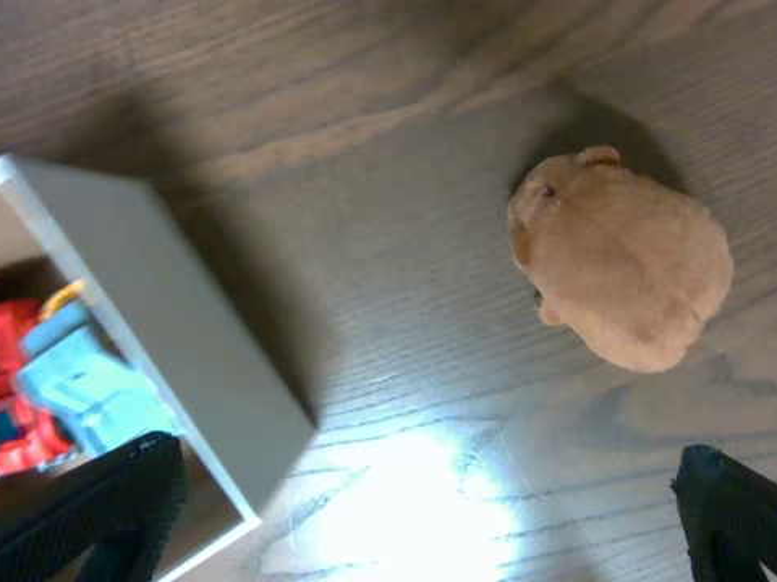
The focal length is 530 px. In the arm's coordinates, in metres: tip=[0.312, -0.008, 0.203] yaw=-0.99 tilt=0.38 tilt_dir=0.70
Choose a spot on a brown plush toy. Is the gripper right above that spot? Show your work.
Brown plush toy: at (622, 257)
Going straight down, the gripper lands at: (445, 330)
Error right in the picture ≈ 0.077 m
Error up in the picture ≈ 0.042 m
Picture right, in the arm's axes = (cos(yaw), sin(yaw)) = (cos(-0.99), sin(-0.99)) = (0.549, -0.836)
Picture up, in the arm's axes = (-sin(yaw), cos(yaw)) = (0.836, 0.549)
Move = error right × picture right + error up × picture up = 0.077 × (0.549, -0.836) + 0.042 × (0.836, 0.549) = (0.077, -0.041) m
Goal = tip + move = (0.312, -0.008) + (0.077, -0.041) = (0.389, -0.049) m
Distance to move = √(0.077² + (-0.041)²) = 0.087 m
Lined up (within 0.02 m)? 0.087 ≥ 0.02, so no
